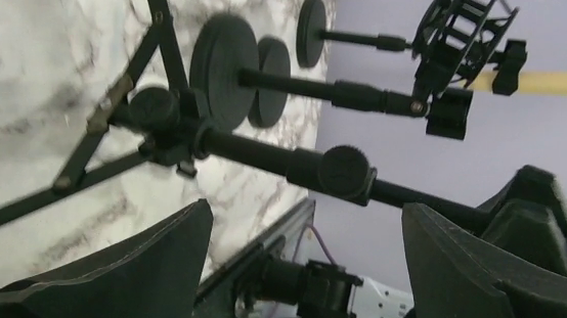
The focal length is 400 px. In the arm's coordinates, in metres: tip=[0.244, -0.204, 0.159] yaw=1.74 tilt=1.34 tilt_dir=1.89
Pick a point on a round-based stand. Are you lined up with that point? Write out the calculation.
Round-based stand: pixel (226, 45)
Going straight down, the gripper lands: left of the image
Gap right in the image ≈ 0.194 m
Gap up in the image ≈ -0.038 m
Image right, in the arm's axes = (cos(yaw), sin(yaw)) = (cos(1.74), sin(1.74)) = (-0.168, 0.986)
Image up, in the arm's axes = (-sin(yaw), cos(yaw)) = (-0.986, -0.168)
Move = gap right × image right + gap up × image up = 0.194 × (-0.168, 0.986) + (-0.038) × (-0.986, -0.168) = (0.005, 0.198) m
Goal = tip + move = (0.244, -0.204) + (0.005, 0.198) = (0.249, -0.006) m
Distance to move = √(0.005² + 0.198²) = 0.198 m
Lined up (within 0.02 m)? 0.198 ≥ 0.02, so no
